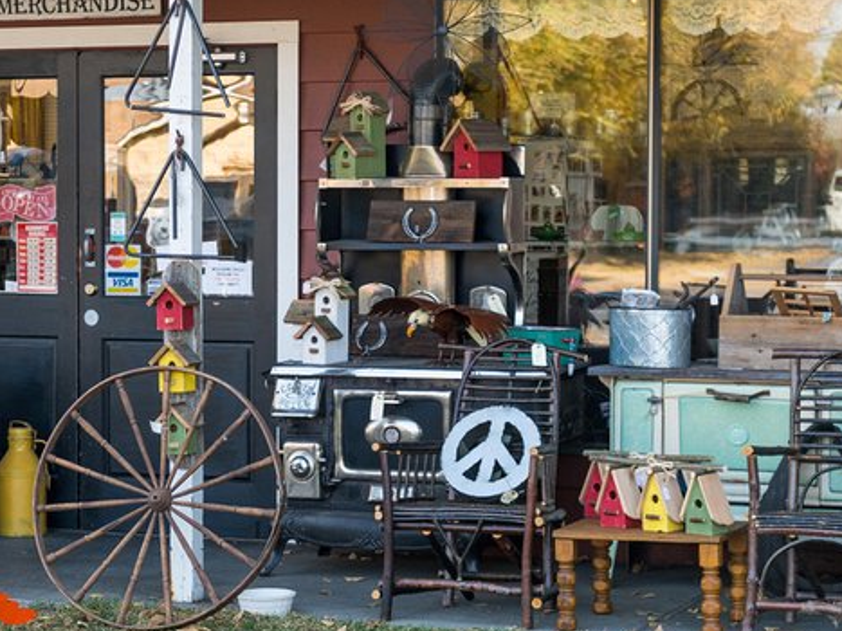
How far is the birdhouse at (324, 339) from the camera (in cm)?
891.4
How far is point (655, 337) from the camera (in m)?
8.500
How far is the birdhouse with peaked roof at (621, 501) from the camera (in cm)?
781.6
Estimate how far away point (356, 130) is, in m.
9.234
